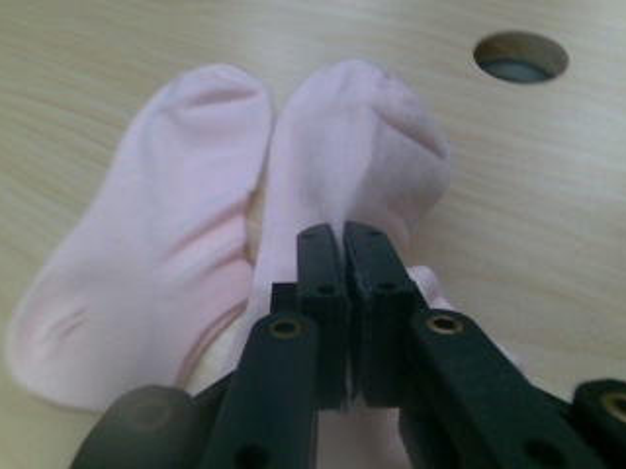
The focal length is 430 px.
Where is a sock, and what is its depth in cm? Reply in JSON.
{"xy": [137, 290], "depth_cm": 17.7}
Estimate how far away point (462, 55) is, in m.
0.25
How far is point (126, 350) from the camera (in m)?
0.16
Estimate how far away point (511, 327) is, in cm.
15.4
